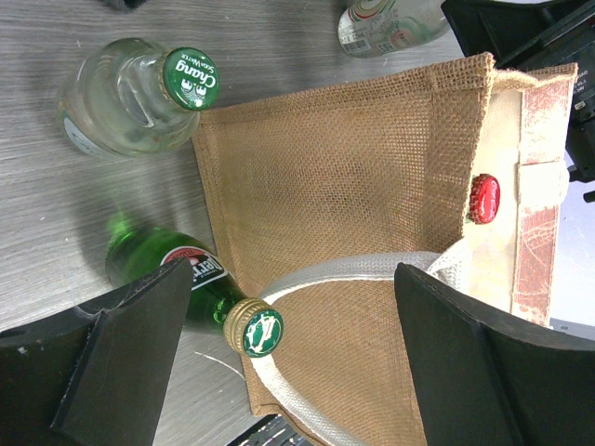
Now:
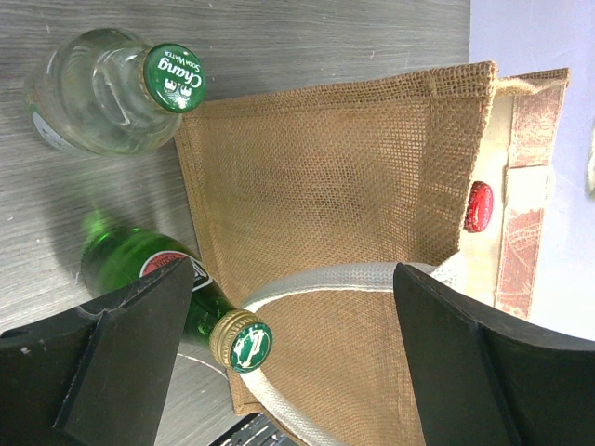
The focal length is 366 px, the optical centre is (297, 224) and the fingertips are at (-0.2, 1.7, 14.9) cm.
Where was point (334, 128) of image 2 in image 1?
[342, 127]
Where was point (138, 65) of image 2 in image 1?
[158, 68]
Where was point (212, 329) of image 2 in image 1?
[226, 316]
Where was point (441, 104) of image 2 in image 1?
[442, 97]
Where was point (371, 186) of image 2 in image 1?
[379, 181]
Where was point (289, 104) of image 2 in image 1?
[300, 105]
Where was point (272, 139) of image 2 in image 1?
[285, 140]
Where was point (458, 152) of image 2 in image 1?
[460, 142]
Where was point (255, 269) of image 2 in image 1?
[270, 268]
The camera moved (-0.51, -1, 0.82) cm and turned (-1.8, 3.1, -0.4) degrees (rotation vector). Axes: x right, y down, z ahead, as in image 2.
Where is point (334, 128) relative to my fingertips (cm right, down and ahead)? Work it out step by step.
Same point in image 1: (342, 127)
Lens distortion: small
Without the rotation = (342, 127) rotated by (1.8, -3.1, 0.4) degrees = (323, 115)
Parallax in y = 115 - 128 = -13 px
Pixels from centre = 115 - 224 = -109 px
Depth = (focal length * move down - pixels from centre * move ahead) / parallax = (366 * (-1) - (-109) * 0.82) / (-13) = (-366 - (-89.38)) / (-13) = -276.62 / (-13) = 21.3 cm
Right of the camera = (x - centre x) * depth / focal length = (334 - 297) * 21.3 / 366 = 2.2 cm
Down from the camera = (y - centre y) * depth / focal length = (128 - 224) * 21.3 / 366 = -5.6 cm
From the fingertips = (right, down, depth) - fingertips = (2.2, -5.6, 21.3) - (-0.2, 1.7, 14.9) = (2.4, -7.3, 6.4) cm
If I closed now, would that point be between the fingertips? no
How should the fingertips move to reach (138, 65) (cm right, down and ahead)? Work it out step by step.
Same point in image 1: (158, 68)
Lens distortion: small
Without the rotation = (158, 68) rotated by (1.8, -3.1, 0.4) degrees = (134, 49)
Parallax in y = 49 - 65 = -16 px
Pixels from centre = 49 - 224 = -175 px
Depth = (focal length * move down - pixels from centre * move ahead) / parallax = (366 * (-1) - (-175) * 0.82) / (-16) = (-366 - (-143.5)) / (-16) = -222.5 / (-16) = 13.9 cm
Right of the camera = (x - centre x) * depth / focal length = (138 - 297) * 13.9 / 366 = -6.0 cm
Down from the camera = (y - centre y) * depth / focal length = (65 - 224) * 13.9 / 366 = -6.0 cm
From the fingertips = (right, down, depth) - fingertips = (-6.0, -6.0, 13.9) - (-0.2, 1.7, 14.9) = (-5.8, -7.7, -1.0) cm
If I closed now, would that point be between the fingertips? no
